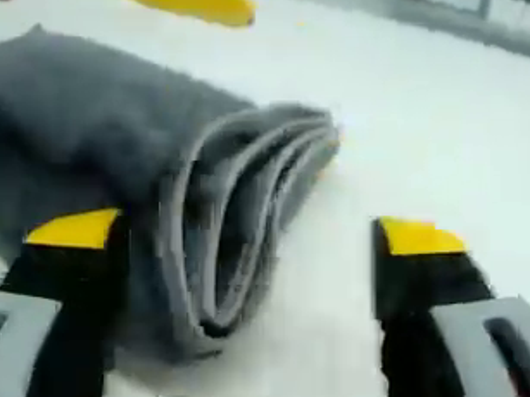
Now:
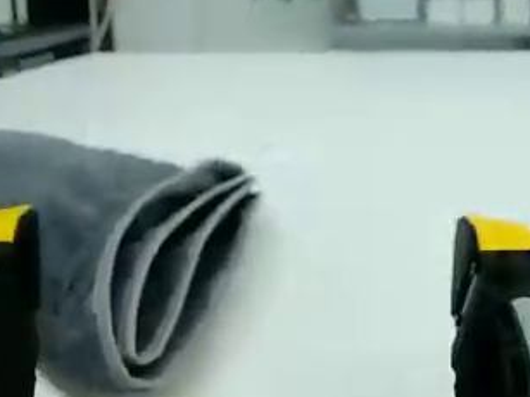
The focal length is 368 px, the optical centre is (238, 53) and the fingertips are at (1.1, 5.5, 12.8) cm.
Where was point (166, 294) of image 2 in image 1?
[240, 240]
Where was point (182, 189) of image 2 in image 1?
[255, 127]
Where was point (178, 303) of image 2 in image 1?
[253, 251]
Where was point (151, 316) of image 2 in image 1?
[226, 266]
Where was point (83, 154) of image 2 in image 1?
[150, 72]
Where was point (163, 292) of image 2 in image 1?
[235, 237]
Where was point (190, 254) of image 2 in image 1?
[262, 197]
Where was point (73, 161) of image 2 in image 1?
[139, 79]
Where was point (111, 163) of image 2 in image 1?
[181, 88]
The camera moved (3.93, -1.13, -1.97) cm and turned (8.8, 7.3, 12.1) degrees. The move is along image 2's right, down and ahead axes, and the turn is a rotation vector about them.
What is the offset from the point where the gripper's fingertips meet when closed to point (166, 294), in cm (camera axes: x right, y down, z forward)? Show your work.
In image 1: (240, 240)
Lens distortion: too large to triangulate
Estimated depth ≈ 14.5 cm
Right of the camera ≈ -3.4 cm
Down from the camera ≈ 11.5 cm
From the fingertips = (right, down, depth) - fingertips = (-3.4, 11.5, 14.5) - (1.1, 5.5, 12.8) = (-4.5, 6.0, 1.7) cm
Between the fingers? no
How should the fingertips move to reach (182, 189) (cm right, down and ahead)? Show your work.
In image 1: (255, 127)
Lens distortion: too large to triangulate
Estimated depth ≈ 20.5 cm
Right of the camera ≈ -3.3 cm
Down from the camera ≈ 8.0 cm
From the fingertips = (right, down, depth) - fingertips = (-3.3, 8.0, 20.5) - (1.1, 5.5, 12.8) = (-4.4, 2.5, 7.7) cm
Between the fingers? no
